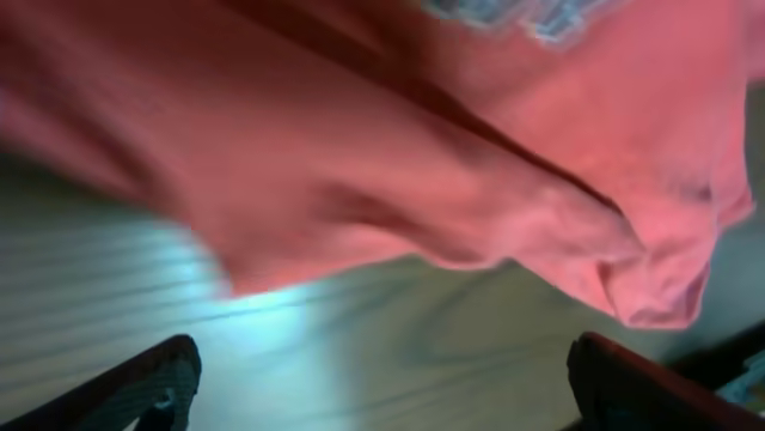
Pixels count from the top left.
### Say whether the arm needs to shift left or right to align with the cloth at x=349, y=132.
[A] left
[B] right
A

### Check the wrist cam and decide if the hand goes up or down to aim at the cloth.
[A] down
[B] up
B

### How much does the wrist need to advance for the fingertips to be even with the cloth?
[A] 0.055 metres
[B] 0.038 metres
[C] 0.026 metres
A

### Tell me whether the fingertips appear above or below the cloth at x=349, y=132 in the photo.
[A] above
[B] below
B

